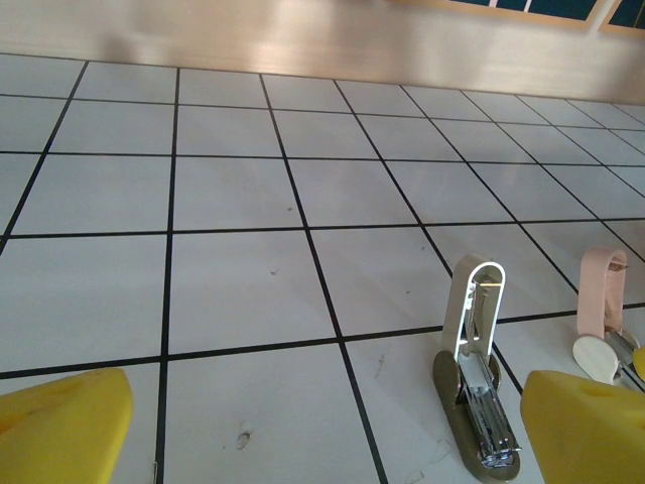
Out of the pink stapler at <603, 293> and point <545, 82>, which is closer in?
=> pink stapler at <603, 293>
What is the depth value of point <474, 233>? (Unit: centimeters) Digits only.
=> 34.1
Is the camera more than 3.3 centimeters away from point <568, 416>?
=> Yep.
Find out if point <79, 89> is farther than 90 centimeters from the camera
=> Nope.
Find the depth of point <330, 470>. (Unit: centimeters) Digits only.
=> 18.6
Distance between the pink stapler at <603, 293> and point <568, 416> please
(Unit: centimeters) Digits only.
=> 19.9
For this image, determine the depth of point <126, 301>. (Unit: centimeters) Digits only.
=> 23.4
